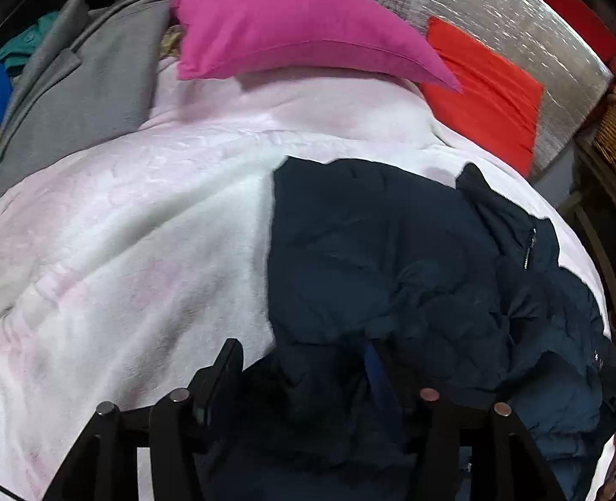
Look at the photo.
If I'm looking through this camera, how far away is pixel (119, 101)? About 24.7 centimetres from the camera.
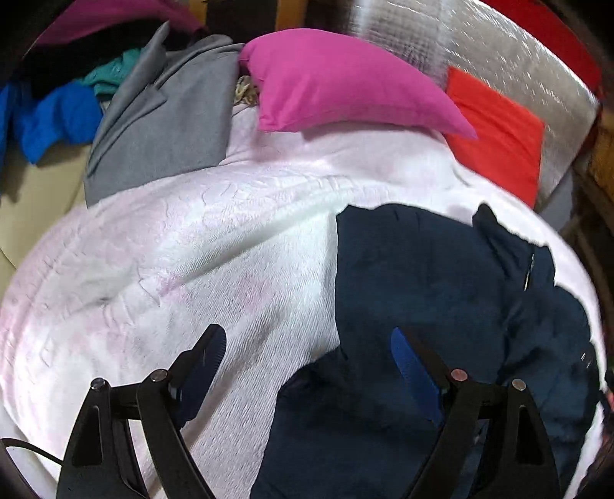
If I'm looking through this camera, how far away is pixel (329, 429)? About 13.2 centimetres from the camera.
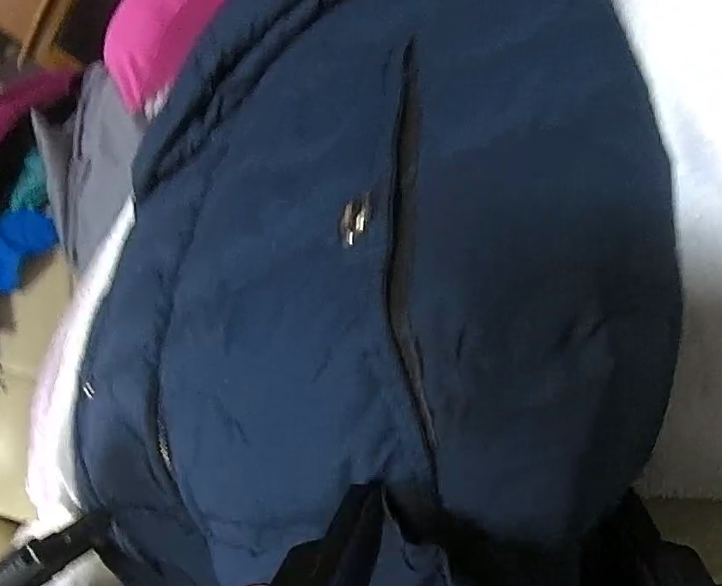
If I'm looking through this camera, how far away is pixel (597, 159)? About 10.8 centimetres from the camera.
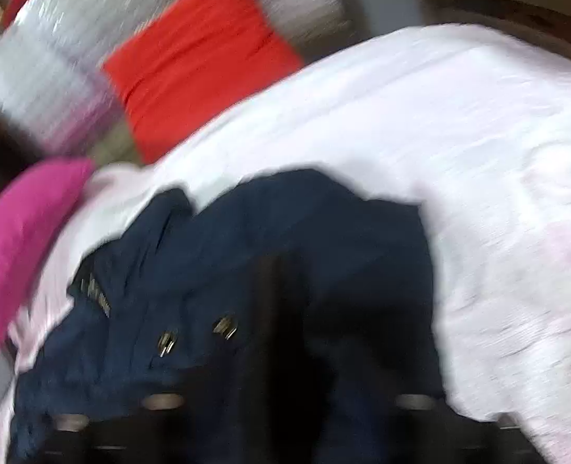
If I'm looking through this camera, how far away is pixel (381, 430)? About 7.9 centimetres from the camera.
